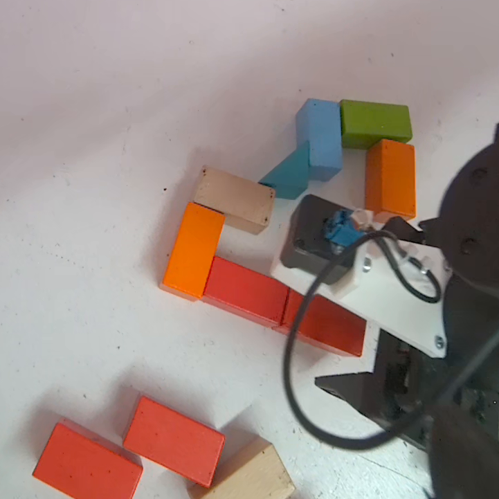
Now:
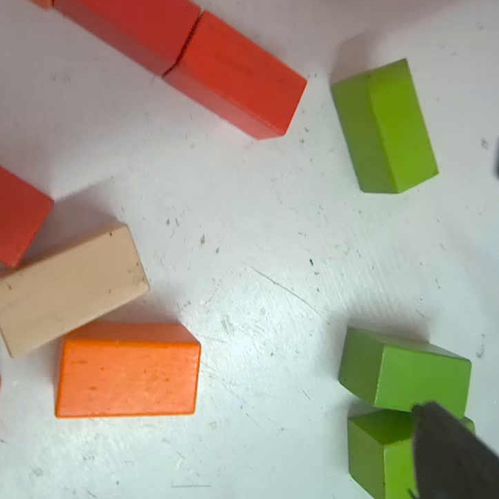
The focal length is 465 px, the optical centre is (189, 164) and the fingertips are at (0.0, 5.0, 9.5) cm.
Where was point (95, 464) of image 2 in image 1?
out of view
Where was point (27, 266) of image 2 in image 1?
[217, 484]
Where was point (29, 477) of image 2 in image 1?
out of view
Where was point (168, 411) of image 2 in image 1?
out of view
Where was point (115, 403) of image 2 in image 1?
out of view
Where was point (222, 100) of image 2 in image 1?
[314, 339]
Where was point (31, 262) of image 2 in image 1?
[219, 481]
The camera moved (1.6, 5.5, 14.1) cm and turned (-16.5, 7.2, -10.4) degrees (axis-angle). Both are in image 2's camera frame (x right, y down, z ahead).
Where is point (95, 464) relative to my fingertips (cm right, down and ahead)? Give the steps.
In image 1: out of view, so can't triangulate
Estimated depth ≈ 21.4 cm
Right of the camera ≈ -4.4 cm
Down from the camera ≈ 12.9 cm
From the fingertips = (right, down, depth) - fingertips = (-4.4, 12.9, 21.4) - (0.0, 5.0, 9.5) = (-4.4, 7.9, 11.9) cm
Between the fingers? no
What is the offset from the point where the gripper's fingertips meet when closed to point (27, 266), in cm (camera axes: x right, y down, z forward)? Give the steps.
In image 1: (217, 484)
Lens distortion: small
Without the rotation = (217, 484) rotated by (16.5, -7.2, 10.4) degrees = (119, 312)
Parallax in x = 119 - 27 = 92 px
Pixels from centre = 119 - 189 = -70 px
Depth = (focal length · move right - pixels from centre · move ahead) / parallax = (465 · 1.6 - (-70) · 14.1) / 92 = (744 - (-987)) / 92 = 1731 / 92 = 18.8 cm
Right of the camera ≈ -6.6 cm
Down from the camera ≈ 3.9 cm
From the fingertips = (right, down, depth) - fingertips = (-6.6, 3.9, 18.8) - (0.0, 5.0, 9.5) = (-6.6, -1.1, 9.3) cm
Between the fingers? no
